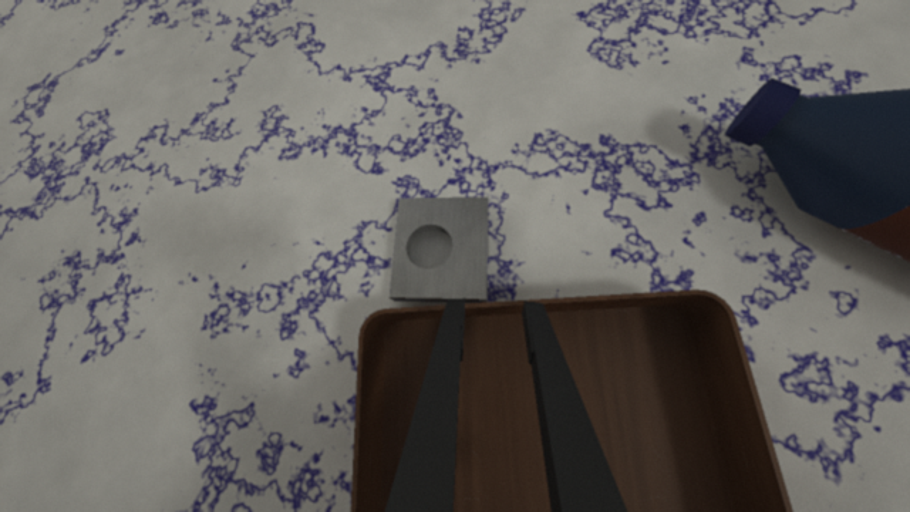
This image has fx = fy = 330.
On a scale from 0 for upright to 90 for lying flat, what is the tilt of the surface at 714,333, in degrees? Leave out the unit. 0
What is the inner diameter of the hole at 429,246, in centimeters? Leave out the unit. 2.8
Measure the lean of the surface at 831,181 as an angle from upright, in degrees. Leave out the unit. 11
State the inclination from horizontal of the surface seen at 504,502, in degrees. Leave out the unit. 0
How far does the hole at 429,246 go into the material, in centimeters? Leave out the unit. 0.9
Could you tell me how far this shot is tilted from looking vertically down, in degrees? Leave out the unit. 19
